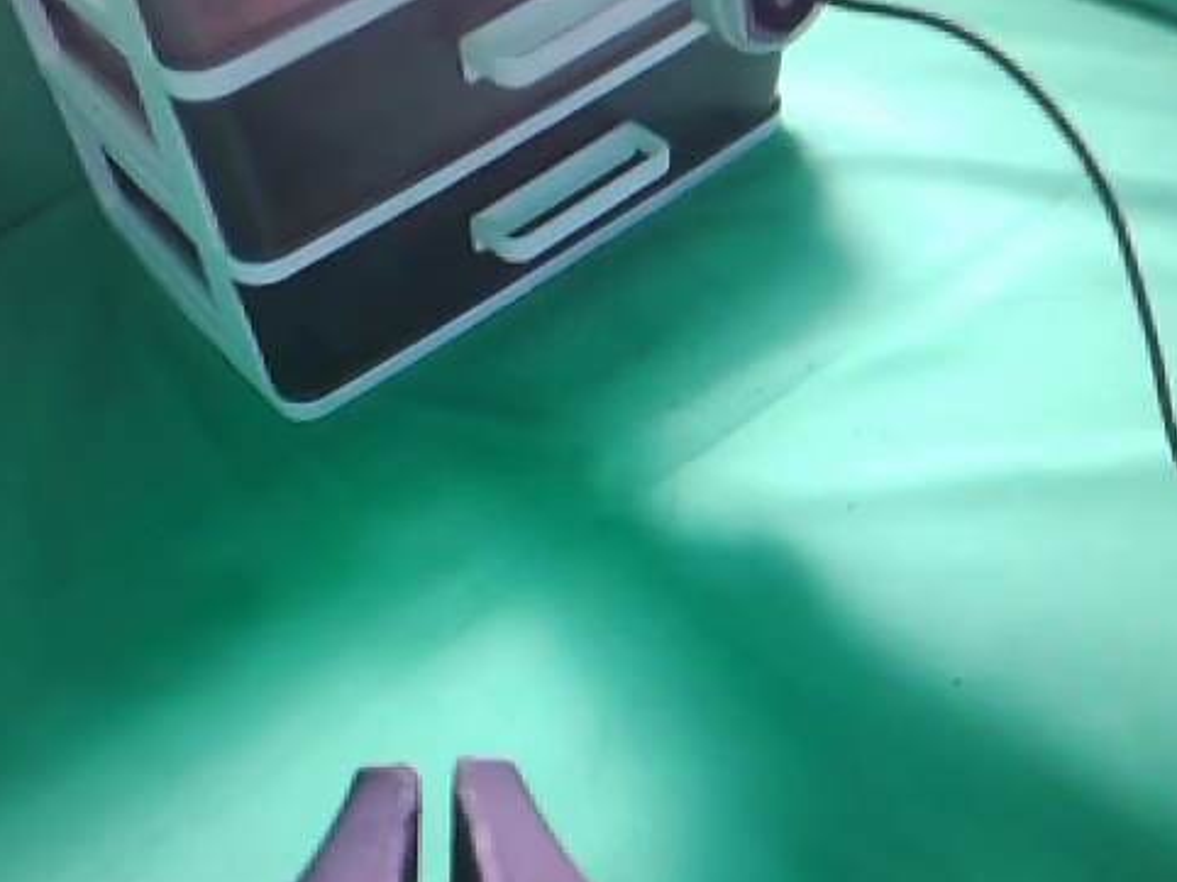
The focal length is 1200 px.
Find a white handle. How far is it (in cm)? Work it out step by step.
Location: (506, 230)
Endpoints: (482, 251), (660, 139)
Size in pixels = √((660 − 482)² + (251 − 139)²) = 210 px
Real size ≈ 10.8 cm
Distance = focal length × real size / size in pixels = 1200 × 10.8 / 210 = 61.7 cm
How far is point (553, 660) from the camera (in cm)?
50.6
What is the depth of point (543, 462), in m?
0.566
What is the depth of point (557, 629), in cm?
51.4
